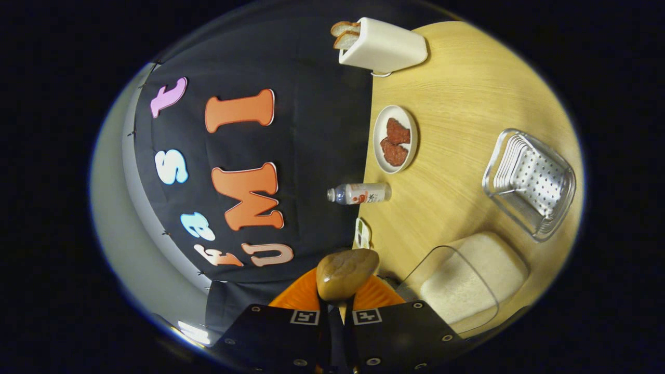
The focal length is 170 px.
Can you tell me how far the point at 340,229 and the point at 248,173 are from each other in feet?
2.050

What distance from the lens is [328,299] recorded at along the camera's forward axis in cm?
8.3

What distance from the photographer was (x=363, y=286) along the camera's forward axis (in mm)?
97

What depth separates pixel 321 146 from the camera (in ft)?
2.234

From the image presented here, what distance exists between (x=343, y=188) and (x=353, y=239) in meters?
0.671

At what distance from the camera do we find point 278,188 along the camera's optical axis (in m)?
0.742

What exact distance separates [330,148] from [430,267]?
2.027 ft

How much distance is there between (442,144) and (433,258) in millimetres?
288

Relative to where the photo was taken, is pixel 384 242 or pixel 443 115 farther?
pixel 384 242

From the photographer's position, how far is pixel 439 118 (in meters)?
0.259

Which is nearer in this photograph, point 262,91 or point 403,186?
point 403,186

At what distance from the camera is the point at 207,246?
0.819m

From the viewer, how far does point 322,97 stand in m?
0.571

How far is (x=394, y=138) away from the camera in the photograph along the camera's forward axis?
0.431 m

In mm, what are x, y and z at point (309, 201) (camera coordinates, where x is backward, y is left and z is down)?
(-814, 120, 60)

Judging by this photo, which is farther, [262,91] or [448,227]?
[262,91]

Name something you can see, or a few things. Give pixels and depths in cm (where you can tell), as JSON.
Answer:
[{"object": "wooden spoon", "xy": [347, 272], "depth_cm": 8.8}, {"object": "metal chopstick holder", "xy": [530, 184]}, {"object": "wooden table", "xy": [457, 104], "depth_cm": 19.7}, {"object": "small bottle", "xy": [358, 193], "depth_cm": 49.0}]

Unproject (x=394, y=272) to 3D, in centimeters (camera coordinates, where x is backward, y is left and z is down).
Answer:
(-50.8, -22.0, 33.9)
